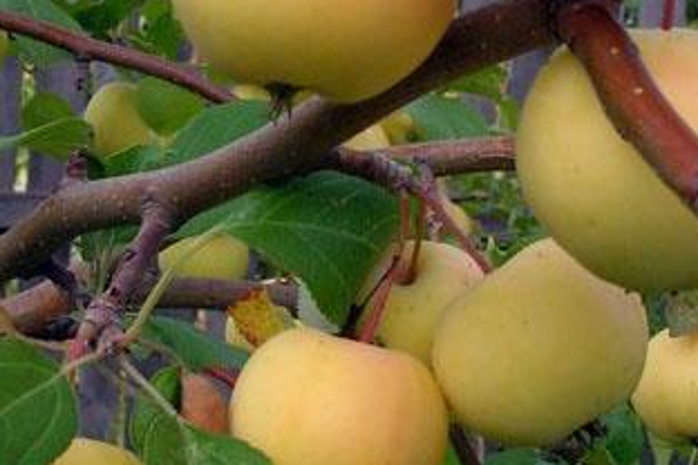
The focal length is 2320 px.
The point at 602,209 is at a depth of 49 cm.
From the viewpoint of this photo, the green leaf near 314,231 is 63 cm away.
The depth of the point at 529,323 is 57 cm.
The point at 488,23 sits 53 cm from the camera.
